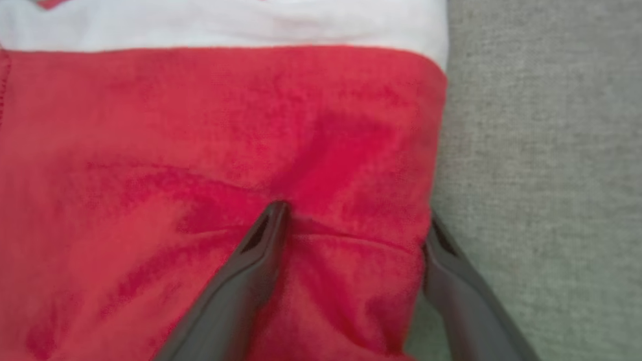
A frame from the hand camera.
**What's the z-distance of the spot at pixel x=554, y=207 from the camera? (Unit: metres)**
roughly 0.077 m

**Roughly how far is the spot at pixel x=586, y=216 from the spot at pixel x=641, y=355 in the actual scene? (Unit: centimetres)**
roughly 3.5 cm

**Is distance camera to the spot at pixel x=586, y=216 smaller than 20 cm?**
yep

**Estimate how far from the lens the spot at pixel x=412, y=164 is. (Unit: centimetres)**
roughly 8.5 cm

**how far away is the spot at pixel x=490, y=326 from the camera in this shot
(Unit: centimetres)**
roughly 5.9 cm

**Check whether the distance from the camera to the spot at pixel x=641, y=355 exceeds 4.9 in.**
nope

